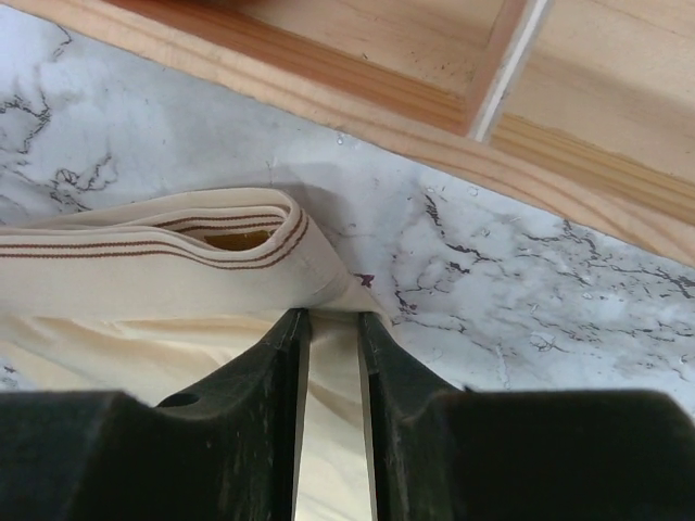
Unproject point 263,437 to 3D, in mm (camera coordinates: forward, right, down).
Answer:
(74, -15, 30)

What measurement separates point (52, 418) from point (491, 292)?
124 mm

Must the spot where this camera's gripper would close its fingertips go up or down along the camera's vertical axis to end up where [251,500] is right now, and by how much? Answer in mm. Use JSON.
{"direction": "down", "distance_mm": 20}

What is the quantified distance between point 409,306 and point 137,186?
0.103 metres

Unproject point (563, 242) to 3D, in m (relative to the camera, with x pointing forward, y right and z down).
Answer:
(0.124, 0.062, -0.006)

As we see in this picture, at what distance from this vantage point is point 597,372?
143mm

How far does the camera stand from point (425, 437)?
0.127 ft

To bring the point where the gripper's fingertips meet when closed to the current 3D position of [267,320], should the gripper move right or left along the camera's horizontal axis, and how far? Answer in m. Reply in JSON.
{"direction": "left", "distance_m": 0.024}

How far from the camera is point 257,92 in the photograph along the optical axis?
73 millimetres

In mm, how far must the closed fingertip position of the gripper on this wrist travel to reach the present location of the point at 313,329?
9

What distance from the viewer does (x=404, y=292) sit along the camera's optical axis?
0.473ft

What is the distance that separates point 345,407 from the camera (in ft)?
0.542

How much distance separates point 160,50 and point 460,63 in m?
0.069

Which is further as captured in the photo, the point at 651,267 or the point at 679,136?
the point at 651,267

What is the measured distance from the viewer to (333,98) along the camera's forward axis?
71 mm

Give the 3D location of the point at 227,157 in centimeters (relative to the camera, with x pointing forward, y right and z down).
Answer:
(13.4, -3.9, -3.3)

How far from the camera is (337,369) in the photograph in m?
0.159

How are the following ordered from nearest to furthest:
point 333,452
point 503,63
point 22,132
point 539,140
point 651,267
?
point 503,63, point 539,140, point 651,267, point 22,132, point 333,452

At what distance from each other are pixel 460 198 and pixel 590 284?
1.90 inches

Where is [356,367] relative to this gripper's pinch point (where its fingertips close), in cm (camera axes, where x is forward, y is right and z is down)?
(0.9, 0.8, 1.9)

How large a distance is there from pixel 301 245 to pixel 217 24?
0.062 metres

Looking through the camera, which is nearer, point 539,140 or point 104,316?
point 539,140

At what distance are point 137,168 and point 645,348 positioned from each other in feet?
0.582

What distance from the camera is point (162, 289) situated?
0.146 metres

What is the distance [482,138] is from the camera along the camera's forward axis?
0.068m

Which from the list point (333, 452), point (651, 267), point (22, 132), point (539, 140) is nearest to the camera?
point (539, 140)

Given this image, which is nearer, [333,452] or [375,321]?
[375,321]
